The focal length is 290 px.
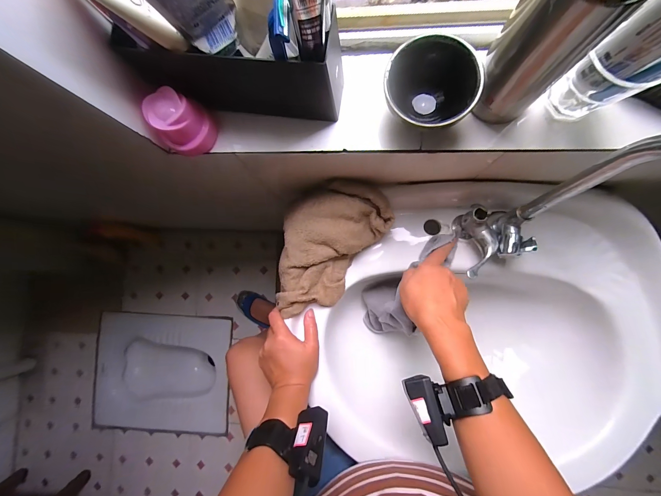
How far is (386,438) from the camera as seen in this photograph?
1.504 ft

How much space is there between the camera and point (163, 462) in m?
1.065

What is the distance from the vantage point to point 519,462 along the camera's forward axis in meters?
0.271

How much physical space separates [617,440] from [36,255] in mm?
1563

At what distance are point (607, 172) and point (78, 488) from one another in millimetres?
1643

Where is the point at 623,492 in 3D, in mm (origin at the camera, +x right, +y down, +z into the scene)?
(1118, 933, 1113)

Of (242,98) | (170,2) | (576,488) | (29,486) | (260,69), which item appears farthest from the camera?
(29,486)

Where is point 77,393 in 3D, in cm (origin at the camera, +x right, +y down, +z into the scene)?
(-93.7, 53.9, 108.4)

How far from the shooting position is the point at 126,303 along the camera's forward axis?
43.51 inches

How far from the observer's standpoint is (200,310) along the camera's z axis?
1.086 meters

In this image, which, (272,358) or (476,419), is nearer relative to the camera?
(476,419)

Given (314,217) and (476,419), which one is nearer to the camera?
(476,419)

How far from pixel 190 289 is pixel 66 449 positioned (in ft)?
2.413

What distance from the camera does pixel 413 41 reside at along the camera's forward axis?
26.9 cm

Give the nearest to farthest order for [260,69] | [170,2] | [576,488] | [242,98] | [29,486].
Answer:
[170,2] < [260,69] < [242,98] < [576,488] < [29,486]

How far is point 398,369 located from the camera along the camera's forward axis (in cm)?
52.2

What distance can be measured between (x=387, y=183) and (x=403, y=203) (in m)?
0.048

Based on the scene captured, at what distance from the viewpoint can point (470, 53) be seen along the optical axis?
26.4 cm

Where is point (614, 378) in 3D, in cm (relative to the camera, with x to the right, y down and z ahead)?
(41.1, 18.9, 42.3)

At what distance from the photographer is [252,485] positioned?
11.12 inches

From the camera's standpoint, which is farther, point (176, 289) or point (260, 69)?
point (176, 289)

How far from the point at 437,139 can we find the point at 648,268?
371mm

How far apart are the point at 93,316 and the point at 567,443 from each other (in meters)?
1.656
